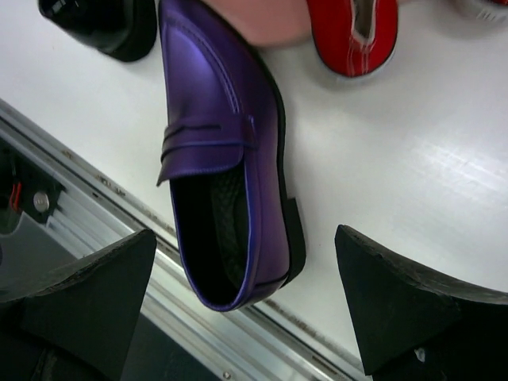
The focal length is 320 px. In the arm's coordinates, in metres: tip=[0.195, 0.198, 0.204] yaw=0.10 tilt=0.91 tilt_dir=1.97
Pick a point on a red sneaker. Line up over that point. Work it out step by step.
Red sneaker: pixel (353, 31)
Going straight down, the gripper lands at: (315, 208)
Offset right in the picture ≈ 0.045 m
Offset up in the picture ≈ 0.122 m
Picture right, in the arm's axes = (cos(yaw), sin(yaw)) = (cos(0.10), sin(0.10)) = (0.995, 0.100)
Picture up, in the arm's axes = (-sin(yaw), cos(yaw)) = (-0.100, 0.995)
Move = offset right × picture right + offset up × picture up = 0.045 × (0.995, 0.100) + 0.122 × (-0.100, 0.995) = (0.033, 0.126) m
Goal = tip + move = (0.195, 0.198) + (0.033, 0.126) = (0.228, 0.324) m
Distance to move = √(0.033² + 0.126²) = 0.130 m
Lined up before moving (within 0.02 m)? 0.130 ≥ 0.02, so no
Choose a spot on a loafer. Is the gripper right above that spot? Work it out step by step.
Loafer: pixel (119, 28)
Going straight down, the gripper lands at: (315, 208)
Offset right in the picture ≈ -0.189 m
Offset up in the picture ≈ 0.188 m
Picture right, in the arm's axes = (cos(yaw), sin(yaw)) = (cos(0.10), sin(0.10)) = (0.995, 0.100)
Picture up, in the arm's axes = (-sin(yaw), cos(yaw)) = (-0.100, 0.995)
Move = offset right × picture right + offset up × picture up = -0.189 × (0.995, 0.100) + 0.188 × (-0.100, 0.995) = (-0.207, 0.168) m
Goal = tip + move = (0.195, 0.198) + (-0.207, 0.168) = (-0.012, 0.366) m
Distance to move = √((-0.207)² + 0.168²) = 0.267 m
Lined up (within 0.02 m)? 0.267 ≥ 0.02, so no
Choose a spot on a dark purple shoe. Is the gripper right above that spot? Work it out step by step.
Dark purple shoe: pixel (240, 236)
Going straight down, the gripper lands at: (315, 208)
Offset right in the picture ≈ -0.062 m
Offset up in the picture ≈ -0.025 m
Picture right, in the arm's axes = (cos(yaw), sin(yaw)) = (cos(0.10), sin(0.10)) = (0.995, 0.100)
Picture up, in the arm's axes = (-sin(yaw), cos(yaw)) = (-0.100, 0.995)
Move = offset right × picture right + offset up × picture up = -0.062 × (0.995, 0.100) + (-0.025) × (-0.100, 0.995) = (-0.059, -0.031) m
Goal = tip + move = (0.195, 0.198) + (-0.059, -0.031) = (0.136, 0.167) m
Distance to move = √((-0.059)² + (-0.031)²) = 0.067 m
Lined up (within 0.02 m)? 0.067 ≥ 0.02, so no
